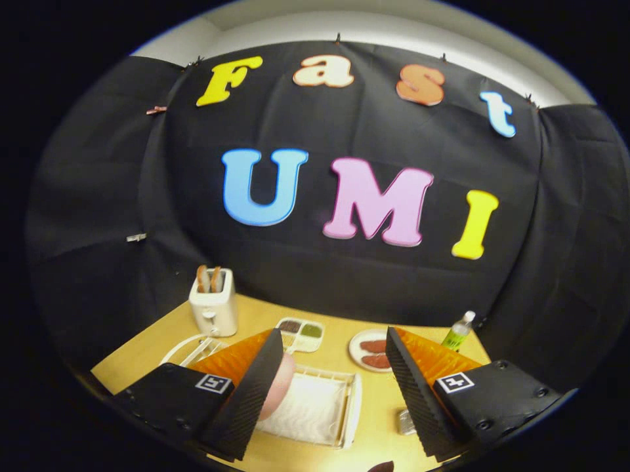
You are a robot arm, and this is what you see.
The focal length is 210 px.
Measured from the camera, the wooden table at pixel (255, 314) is 681 millimetres away.
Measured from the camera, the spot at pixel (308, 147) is 688 millimetres away.
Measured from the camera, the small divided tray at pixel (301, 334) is 591 millimetres away.
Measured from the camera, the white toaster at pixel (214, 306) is 488 millimetres away.
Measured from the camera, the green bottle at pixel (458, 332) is 434 millimetres away.
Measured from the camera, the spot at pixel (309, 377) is 414 millimetres away.
